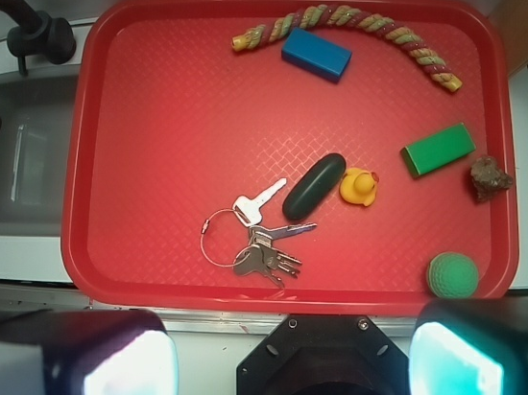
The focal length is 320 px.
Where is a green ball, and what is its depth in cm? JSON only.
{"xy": [452, 274], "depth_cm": 25.6}
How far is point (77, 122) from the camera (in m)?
0.286
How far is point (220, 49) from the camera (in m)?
0.307
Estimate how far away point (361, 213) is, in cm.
29.1
